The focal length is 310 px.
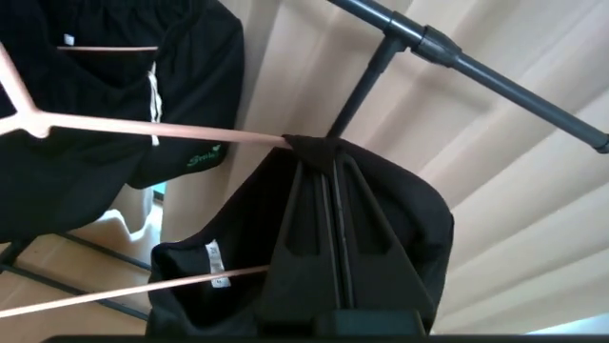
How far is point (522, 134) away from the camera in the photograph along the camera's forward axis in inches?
23.13

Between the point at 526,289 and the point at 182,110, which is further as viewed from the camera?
the point at 526,289

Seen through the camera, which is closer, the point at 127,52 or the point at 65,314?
the point at 127,52

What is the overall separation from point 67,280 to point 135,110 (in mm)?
787

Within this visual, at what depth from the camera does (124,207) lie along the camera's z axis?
1.135 metres

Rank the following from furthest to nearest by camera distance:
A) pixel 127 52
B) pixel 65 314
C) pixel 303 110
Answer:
pixel 65 314 > pixel 303 110 > pixel 127 52

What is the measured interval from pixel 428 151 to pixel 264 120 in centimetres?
38.8

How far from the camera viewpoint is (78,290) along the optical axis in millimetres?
1005

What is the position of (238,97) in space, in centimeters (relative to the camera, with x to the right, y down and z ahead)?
(-14.4, -16.8, 70.3)

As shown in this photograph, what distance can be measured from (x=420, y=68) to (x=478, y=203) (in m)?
0.381

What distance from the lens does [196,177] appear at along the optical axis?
993mm

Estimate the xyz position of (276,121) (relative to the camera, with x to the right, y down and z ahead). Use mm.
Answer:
(-60, -119, 737)

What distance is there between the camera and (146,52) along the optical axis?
1.682ft

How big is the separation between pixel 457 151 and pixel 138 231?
115.4cm

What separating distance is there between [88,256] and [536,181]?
1.350 m

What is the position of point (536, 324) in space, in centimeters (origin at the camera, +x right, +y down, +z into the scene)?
(78.7, 51.3, 101.2)

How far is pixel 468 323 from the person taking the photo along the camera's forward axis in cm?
114.2

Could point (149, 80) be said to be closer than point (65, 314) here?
Yes

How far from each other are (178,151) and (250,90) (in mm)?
225

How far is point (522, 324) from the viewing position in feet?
3.399

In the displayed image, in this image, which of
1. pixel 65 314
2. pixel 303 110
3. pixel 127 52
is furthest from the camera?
pixel 65 314

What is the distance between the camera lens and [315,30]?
1.814ft

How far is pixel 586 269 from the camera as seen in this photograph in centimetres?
77.6
